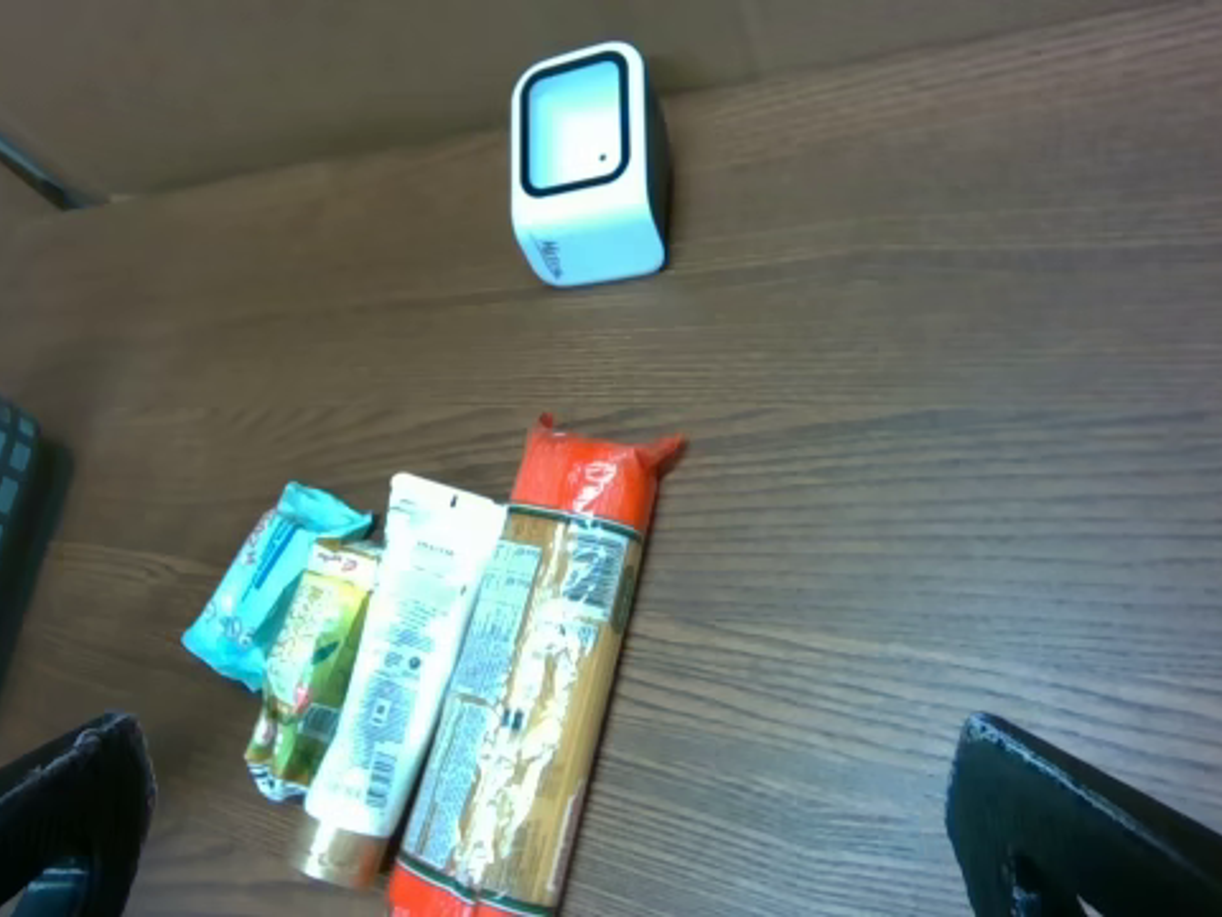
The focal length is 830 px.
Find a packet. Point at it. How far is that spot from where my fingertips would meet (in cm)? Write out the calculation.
Where the fingertips would meet: at (543, 757), depth ≈ 9.5 cm
Packet: at (232, 632), depth ≈ 50.6 cm
Forward = object depth − fingertip depth = 50.6 − 9.5 = 41.1 cm
Right of the fingertips ≈ -19.2 cm
Down from the fingertips ≈ 7.5 cm
Total distance = √(forward² + right² + down²) = √(41.1² + (-19.2)² + 7.5²) = 46.0 cm
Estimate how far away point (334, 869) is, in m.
0.40
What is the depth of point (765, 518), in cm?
42.3
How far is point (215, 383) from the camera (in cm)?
67.3
